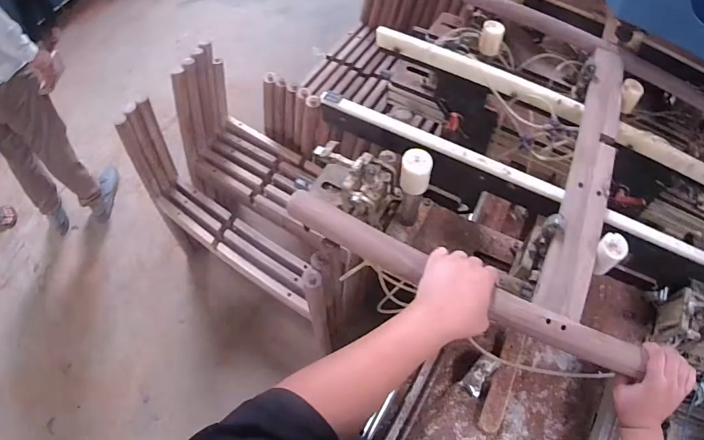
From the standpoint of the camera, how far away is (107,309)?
1356mm

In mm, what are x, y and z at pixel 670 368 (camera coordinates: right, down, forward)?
(381, 209, 384)

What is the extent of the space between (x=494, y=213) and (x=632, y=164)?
0.33 meters

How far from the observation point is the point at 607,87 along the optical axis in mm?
634

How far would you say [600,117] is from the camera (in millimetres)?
603

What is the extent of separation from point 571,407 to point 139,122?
3.981 ft

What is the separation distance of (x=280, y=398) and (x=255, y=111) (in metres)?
2.02

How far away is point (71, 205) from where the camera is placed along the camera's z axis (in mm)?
1464

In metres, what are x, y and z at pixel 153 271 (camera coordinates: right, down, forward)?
(-0.747, 0.214, 1.432)

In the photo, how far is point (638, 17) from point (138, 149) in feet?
3.78

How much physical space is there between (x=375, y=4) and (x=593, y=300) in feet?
4.05

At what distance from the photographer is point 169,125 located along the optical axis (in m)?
1.95

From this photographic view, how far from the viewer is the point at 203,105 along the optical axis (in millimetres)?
1132

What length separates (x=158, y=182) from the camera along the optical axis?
3.590 ft

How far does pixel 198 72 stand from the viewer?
3.443 feet

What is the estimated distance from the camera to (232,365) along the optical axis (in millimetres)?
1403

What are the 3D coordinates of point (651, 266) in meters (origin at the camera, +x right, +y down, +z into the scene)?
(0.576, 0.117, 0.659)
